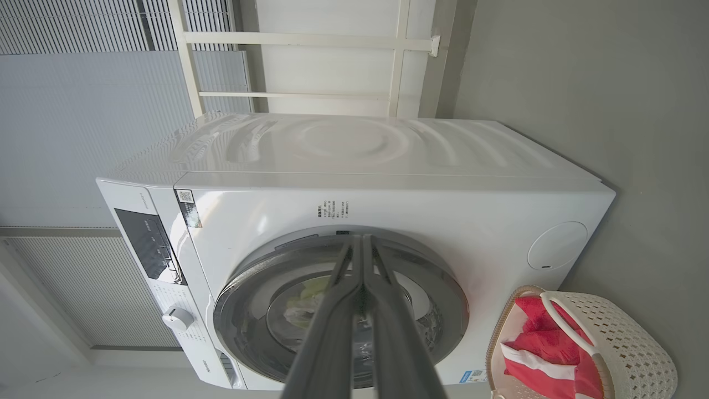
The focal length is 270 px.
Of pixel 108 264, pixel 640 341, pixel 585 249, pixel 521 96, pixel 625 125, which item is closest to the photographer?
pixel 640 341

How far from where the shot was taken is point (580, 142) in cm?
49.6

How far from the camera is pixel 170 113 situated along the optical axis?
3.652 feet

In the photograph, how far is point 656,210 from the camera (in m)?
0.36

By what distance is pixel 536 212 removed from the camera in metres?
0.41

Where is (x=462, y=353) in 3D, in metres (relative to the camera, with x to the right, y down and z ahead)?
(0.245, 0.351, 0.613)

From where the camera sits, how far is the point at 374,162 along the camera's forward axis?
0.47m

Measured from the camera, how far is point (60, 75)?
3.344ft

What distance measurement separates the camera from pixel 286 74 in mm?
1094

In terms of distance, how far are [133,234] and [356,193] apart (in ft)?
1.21

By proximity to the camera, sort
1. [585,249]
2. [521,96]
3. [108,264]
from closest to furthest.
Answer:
1. [585,249]
2. [521,96]
3. [108,264]

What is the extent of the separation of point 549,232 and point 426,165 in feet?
0.73

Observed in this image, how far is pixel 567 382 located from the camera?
1.306 ft

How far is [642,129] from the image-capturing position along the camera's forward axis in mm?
381

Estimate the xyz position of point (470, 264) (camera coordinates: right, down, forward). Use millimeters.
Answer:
(198, 111, 464)

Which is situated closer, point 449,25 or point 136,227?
point 136,227

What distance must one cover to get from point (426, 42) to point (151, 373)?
8.321 feet

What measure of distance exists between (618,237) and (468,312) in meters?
0.27

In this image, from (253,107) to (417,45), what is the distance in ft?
2.29

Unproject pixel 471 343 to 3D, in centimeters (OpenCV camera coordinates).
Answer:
(25.7, 31.6, 59.2)

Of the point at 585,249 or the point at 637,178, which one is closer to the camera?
the point at 637,178

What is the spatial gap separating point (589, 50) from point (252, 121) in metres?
0.70
